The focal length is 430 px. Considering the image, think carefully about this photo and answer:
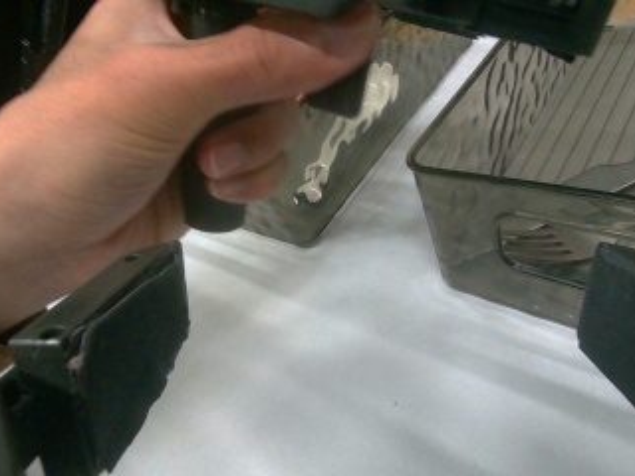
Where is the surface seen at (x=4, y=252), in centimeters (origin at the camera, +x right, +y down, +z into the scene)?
(-9.3, 0.4, 13.3)

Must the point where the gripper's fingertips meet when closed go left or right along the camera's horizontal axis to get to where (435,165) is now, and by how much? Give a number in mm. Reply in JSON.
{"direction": "right", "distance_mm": 35}

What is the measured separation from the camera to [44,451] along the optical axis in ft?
0.204

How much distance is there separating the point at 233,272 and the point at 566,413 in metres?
0.197

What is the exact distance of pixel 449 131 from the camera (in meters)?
0.181

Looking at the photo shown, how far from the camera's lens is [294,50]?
0.114 m

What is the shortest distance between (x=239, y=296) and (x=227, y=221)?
99 millimetres

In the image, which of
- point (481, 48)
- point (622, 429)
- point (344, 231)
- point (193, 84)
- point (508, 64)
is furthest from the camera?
point (481, 48)

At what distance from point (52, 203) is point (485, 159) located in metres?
0.188

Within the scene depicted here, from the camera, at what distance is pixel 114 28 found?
126 millimetres

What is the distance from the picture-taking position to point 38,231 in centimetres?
12.9

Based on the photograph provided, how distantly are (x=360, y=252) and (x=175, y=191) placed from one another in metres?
0.119

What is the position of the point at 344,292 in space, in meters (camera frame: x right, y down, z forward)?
(0.015, 0.030, 0.234)

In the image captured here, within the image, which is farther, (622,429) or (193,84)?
(622,429)

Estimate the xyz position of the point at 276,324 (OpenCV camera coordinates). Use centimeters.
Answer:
(-2.2, 4.7, 23.6)

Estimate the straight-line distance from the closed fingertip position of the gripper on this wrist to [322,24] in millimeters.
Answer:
63

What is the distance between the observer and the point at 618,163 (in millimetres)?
216

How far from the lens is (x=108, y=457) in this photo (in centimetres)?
6.5

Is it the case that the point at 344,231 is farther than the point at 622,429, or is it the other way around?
the point at 344,231

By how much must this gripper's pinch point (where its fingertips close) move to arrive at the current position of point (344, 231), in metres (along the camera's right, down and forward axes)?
(0.003, -0.011, 0.156)

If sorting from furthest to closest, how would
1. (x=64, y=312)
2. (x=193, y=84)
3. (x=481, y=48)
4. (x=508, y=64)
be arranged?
1. (x=481, y=48)
2. (x=508, y=64)
3. (x=193, y=84)
4. (x=64, y=312)

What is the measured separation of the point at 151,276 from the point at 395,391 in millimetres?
137

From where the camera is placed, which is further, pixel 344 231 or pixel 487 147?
pixel 344 231

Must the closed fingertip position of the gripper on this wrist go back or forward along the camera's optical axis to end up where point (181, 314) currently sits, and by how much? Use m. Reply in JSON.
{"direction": "back", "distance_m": 0.022}

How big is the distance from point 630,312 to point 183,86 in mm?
112

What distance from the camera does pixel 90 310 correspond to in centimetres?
6.5

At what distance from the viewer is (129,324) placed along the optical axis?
7.2 centimetres
